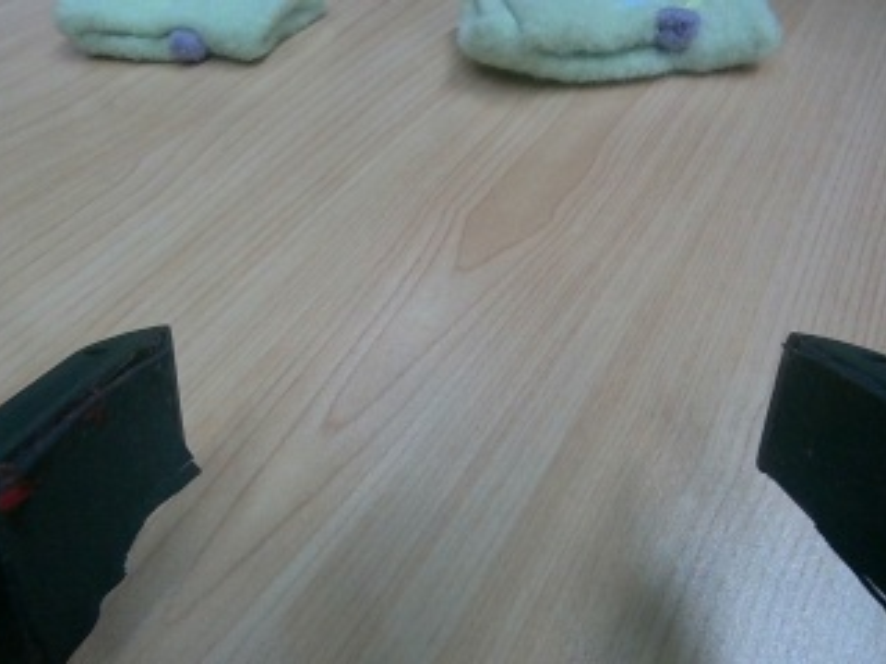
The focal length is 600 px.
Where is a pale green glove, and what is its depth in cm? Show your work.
Location: (563, 40)
Opposite edges: (458, 41), (779, 41)
Span in pixels = 779 - 458 = 321 px
Actual span ≈ 11.7 cm
Distance = focal length · actual span / span in pixels = 600 · 11.7 / 321 = 21.9 cm
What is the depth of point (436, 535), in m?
0.122
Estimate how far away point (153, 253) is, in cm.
18.5
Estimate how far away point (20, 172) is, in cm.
22.1
